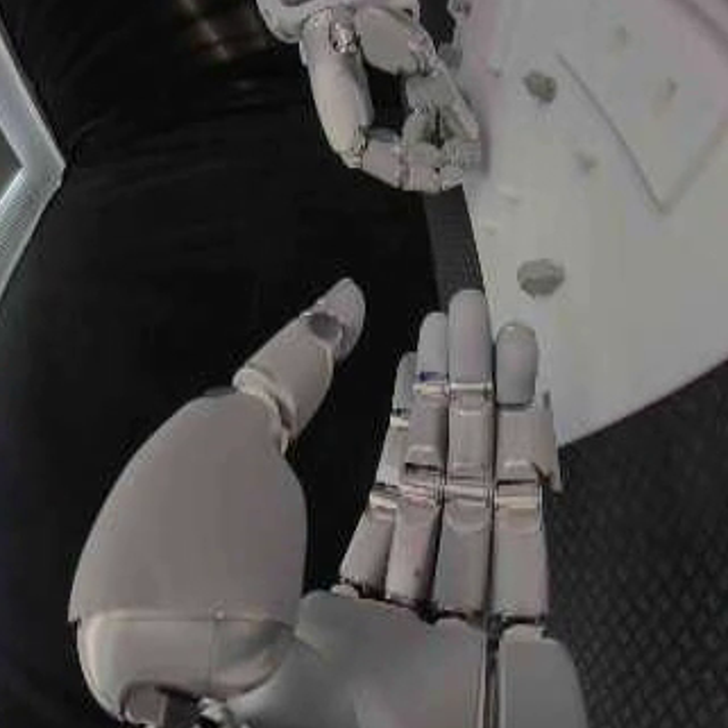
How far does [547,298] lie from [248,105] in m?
1.858

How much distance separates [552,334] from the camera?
184 mm

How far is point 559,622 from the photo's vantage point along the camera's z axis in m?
0.147

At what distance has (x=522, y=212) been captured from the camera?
0.212 meters

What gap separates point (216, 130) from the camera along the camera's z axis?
55.39 inches

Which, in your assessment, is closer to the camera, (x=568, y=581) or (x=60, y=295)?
(x=568, y=581)

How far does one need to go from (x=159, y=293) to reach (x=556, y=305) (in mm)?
1069

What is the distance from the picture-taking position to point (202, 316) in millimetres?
837

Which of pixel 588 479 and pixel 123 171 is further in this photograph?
pixel 123 171

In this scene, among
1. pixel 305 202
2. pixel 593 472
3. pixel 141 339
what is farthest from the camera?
pixel 305 202

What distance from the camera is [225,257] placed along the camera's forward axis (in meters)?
0.959

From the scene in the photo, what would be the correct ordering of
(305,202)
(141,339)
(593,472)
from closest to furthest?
(593,472), (141,339), (305,202)

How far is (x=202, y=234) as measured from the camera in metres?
1.020

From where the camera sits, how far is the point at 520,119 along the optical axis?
0.198 m

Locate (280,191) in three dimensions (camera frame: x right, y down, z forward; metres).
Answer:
(-0.315, -0.554, 1.134)

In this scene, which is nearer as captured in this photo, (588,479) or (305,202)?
(588,479)

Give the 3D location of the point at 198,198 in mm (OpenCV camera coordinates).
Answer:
(-678, -588, 1134)

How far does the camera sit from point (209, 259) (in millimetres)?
953

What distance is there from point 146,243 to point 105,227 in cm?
34.9

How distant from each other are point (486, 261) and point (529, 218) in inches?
2.77

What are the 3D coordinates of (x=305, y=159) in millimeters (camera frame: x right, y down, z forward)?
(-237, -723, 1244)

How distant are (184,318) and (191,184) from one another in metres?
0.693

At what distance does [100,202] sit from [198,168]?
57.4 centimetres
